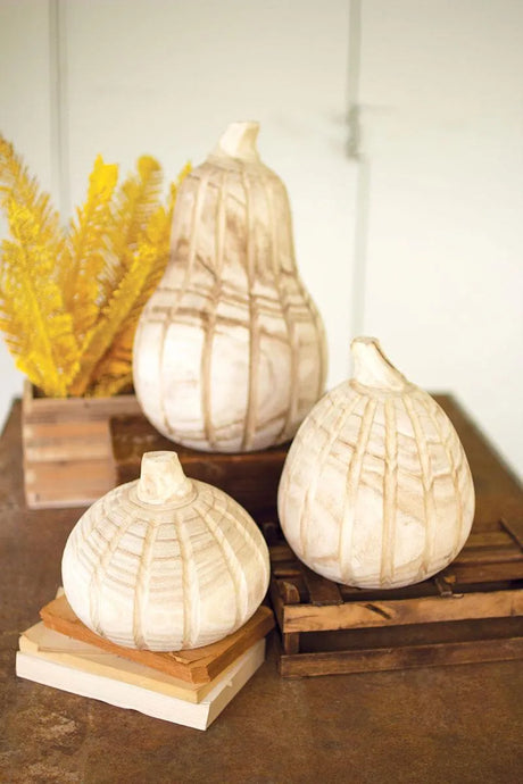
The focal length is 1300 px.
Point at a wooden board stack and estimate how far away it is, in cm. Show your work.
Location: (141, 670)
Endpoints: (18, 655), (250, 675)
Apparent size = sqrt((250 - 18)^2 + (675 - 655)^2) = 233 px
True size: about 19.5 cm
Distance from the camera = focal length * true size / apparent size = 1300 * 19.5 / 233 = 108.8 cm
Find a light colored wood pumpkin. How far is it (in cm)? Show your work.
Location: (231, 311)
Endpoints: (226, 450), (238, 123)
Apparent size = sqrt((238 - 226)^2 + (450 - 123)^2) = 327 px
True size: about 30.7 cm
Distance from the camera = focal length * true size / apparent size = 1300 * 30.7 / 327 = 122.0 cm
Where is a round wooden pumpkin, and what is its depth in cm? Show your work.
Location: (376, 481)
Endpoints: (374, 340), (379, 588)
Apparent size = sqrt((379 - 374)^2 + (588 - 340)^2) = 248 px
True size: about 20.9 cm
Distance from the camera = focal length * true size / apparent size = 1300 * 20.9 / 248 = 109.6 cm
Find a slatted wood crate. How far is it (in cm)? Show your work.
Location: (68, 448)
Endpoints: (47, 507), (88, 398)
Apparent size = sqrt((88 - 47)^2 + (507 - 398)^2) = 116 px
True size: about 12.5 cm
Distance from the camera = focal length * true size / apparent size = 1300 * 12.5 / 116 = 140.1 cm
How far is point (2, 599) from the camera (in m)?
1.23
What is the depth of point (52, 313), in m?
1.36
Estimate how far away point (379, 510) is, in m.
1.07
